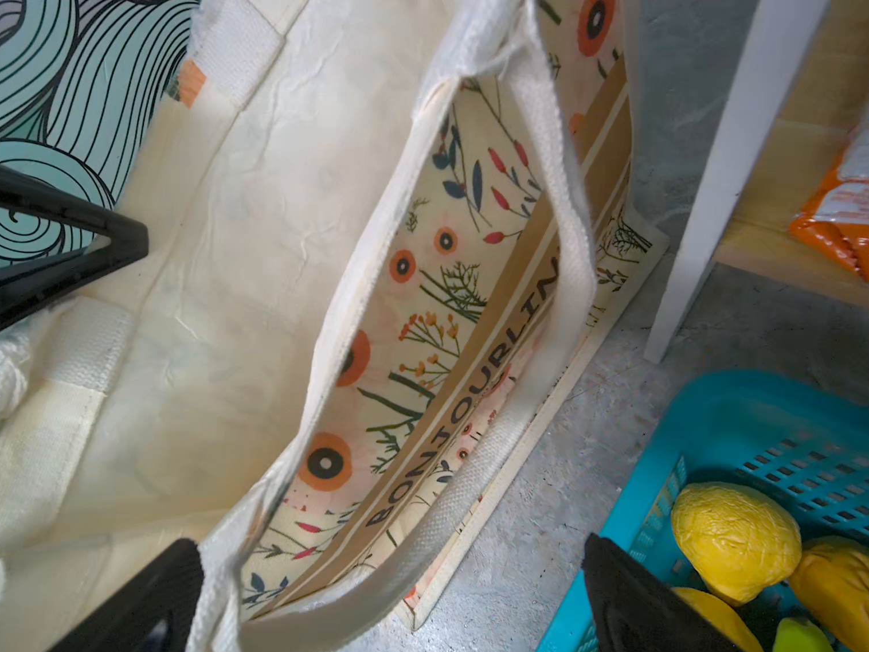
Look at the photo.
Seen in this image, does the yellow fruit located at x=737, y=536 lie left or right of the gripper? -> right
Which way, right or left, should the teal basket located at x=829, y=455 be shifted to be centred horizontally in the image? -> left
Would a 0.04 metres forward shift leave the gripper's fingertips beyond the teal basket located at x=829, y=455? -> no
